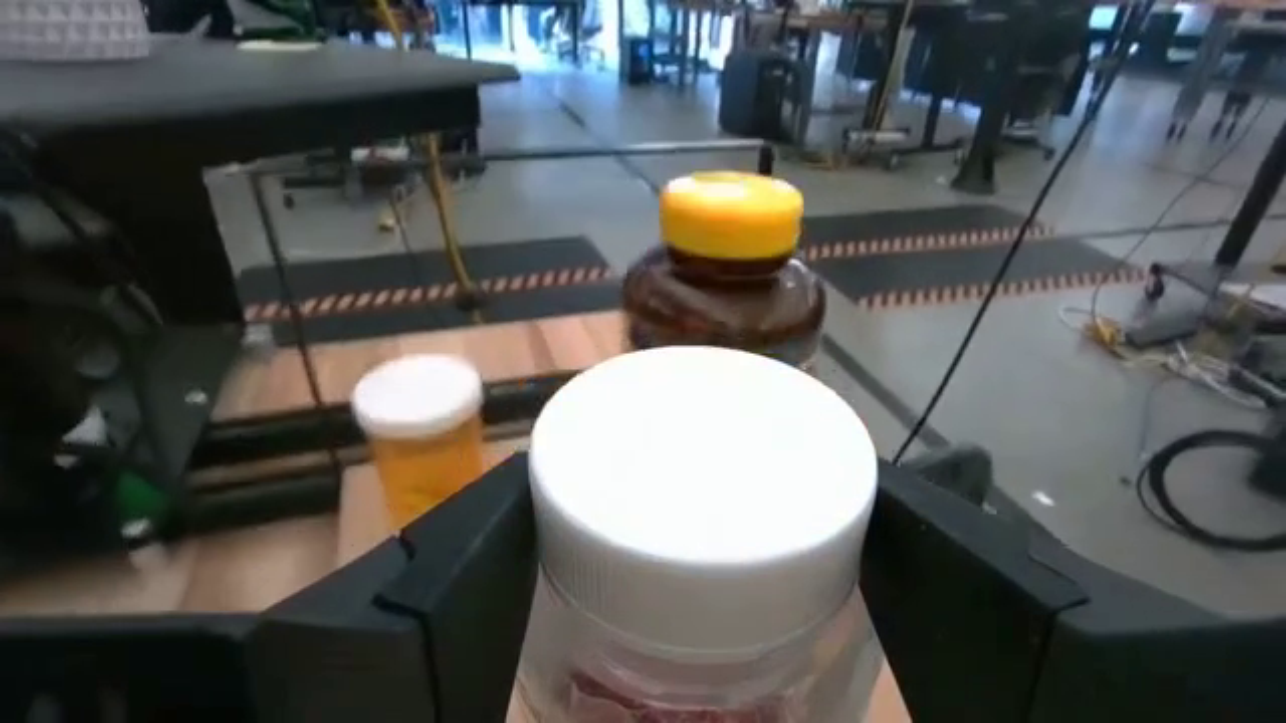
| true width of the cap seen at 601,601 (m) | 0.044 |
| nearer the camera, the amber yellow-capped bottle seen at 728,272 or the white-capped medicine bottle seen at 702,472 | white-capped medicine bottle |
